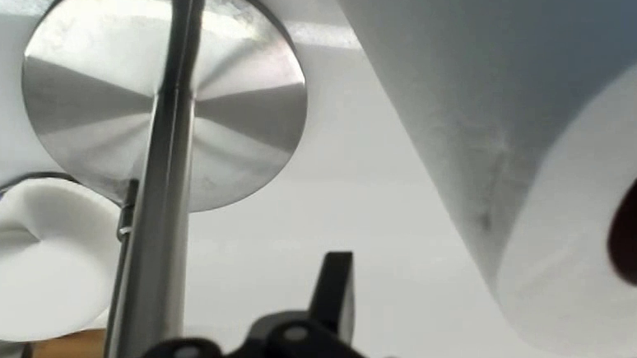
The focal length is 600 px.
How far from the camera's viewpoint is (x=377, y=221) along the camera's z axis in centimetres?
50.2

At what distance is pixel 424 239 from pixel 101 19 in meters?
0.299

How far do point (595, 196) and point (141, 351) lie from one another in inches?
6.36

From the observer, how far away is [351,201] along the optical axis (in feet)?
1.600

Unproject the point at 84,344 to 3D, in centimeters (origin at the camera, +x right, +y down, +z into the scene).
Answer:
(-18.3, 13.2, 50.1)

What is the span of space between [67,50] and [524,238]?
317 mm

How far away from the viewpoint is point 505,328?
0.608 metres

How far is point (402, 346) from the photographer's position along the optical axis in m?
0.595

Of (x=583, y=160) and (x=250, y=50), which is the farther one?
(x=250, y=50)

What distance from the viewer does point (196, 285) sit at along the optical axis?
0.511m

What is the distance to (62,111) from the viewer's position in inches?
15.72

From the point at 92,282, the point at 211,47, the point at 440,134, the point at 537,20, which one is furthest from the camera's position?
the point at 92,282

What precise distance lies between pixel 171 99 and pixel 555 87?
0.950 ft

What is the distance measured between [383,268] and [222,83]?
224 mm

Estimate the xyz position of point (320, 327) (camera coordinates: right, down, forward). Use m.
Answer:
(0.001, 0.029, 0.117)

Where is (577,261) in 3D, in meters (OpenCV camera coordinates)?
(0.069, 0.022, 0.153)

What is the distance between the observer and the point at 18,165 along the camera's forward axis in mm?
429

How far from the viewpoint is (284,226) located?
491 millimetres

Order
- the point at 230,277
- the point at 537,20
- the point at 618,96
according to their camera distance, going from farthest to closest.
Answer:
the point at 230,277 > the point at 537,20 > the point at 618,96

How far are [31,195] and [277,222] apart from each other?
168mm

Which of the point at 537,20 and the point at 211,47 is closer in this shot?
the point at 537,20

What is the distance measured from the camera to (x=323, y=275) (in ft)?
0.463
